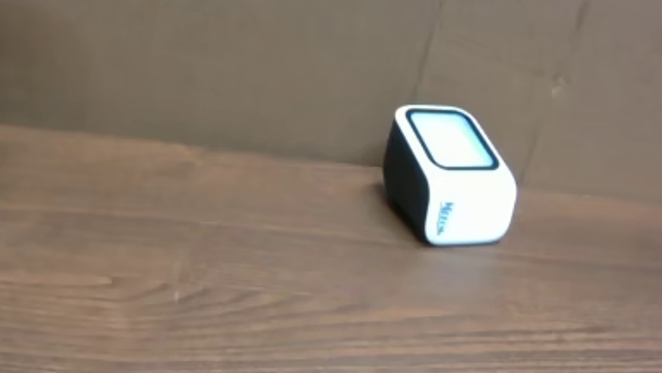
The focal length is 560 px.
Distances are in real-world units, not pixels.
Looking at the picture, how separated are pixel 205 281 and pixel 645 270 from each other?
398mm

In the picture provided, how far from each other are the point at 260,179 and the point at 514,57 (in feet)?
0.955

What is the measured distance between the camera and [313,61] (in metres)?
0.589

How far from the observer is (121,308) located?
1.150ft

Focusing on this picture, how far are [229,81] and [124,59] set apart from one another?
0.110m

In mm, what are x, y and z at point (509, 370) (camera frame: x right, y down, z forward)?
(116, 121, 369)

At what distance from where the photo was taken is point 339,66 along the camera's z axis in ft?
1.946

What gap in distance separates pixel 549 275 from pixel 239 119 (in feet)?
1.126

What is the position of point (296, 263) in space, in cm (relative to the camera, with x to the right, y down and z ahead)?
(-2.8, 6.1, 43.7)

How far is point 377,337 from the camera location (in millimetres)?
373

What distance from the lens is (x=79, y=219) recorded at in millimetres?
438

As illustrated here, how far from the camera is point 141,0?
549mm

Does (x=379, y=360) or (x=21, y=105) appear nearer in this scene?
(x=379, y=360)

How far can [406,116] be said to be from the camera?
535mm

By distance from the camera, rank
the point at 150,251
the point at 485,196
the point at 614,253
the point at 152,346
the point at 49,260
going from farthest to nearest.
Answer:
the point at 614,253 > the point at 485,196 > the point at 150,251 > the point at 49,260 > the point at 152,346

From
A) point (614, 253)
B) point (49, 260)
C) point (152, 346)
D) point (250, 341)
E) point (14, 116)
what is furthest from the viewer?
point (14, 116)

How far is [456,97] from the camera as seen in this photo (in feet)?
2.029

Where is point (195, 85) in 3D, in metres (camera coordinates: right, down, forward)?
(-0.145, -0.107, 0.589)

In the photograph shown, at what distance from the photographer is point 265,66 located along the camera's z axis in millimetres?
587

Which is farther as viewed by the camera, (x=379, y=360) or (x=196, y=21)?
(x=196, y=21)

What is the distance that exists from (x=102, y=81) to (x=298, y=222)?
26.9 centimetres

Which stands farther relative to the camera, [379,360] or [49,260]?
[49,260]

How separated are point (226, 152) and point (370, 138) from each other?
0.160 m
